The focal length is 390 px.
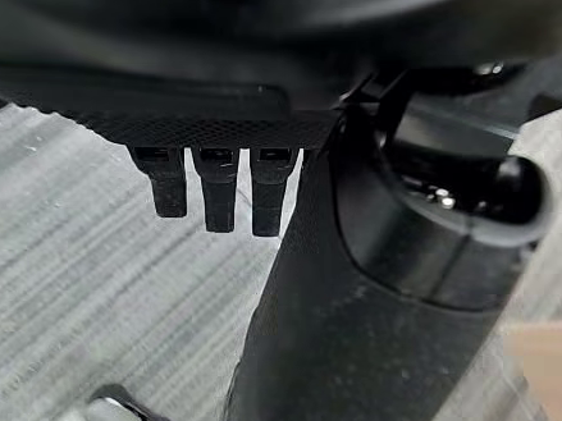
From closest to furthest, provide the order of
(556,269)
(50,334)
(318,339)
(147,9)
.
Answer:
(147,9) < (318,339) < (50,334) < (556,269)

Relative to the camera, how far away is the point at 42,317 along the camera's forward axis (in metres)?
0.51

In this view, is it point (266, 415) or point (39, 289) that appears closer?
point (266, 415)

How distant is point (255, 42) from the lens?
1.93 inches

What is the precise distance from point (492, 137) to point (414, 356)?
0.04 meters

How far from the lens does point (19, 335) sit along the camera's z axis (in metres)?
0.50

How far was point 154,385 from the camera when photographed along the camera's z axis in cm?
53.2

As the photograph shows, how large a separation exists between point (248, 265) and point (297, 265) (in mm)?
543

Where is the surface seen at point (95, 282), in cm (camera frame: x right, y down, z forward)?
(-26.7, 10.3, 54.2)

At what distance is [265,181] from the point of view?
0.14 m

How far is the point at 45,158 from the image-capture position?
562 mm

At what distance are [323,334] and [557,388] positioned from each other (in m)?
0.69

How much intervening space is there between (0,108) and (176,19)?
0.67 metres

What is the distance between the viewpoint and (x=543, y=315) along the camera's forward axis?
0.72 metres

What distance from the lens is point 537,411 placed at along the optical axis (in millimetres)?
650

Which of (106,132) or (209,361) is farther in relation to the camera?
(209,361)

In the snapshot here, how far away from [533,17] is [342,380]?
0.197 ft

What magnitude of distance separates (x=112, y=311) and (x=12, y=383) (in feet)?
0.48

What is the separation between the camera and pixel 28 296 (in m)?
0.52

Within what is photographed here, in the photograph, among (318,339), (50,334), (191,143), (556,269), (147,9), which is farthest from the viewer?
(556,269)

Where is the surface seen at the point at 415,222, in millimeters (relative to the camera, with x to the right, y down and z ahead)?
(18, 2, 55)

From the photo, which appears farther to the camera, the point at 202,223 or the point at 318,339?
the point at 202,223

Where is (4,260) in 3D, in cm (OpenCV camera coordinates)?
(-38.5, 7.0, 51.7)
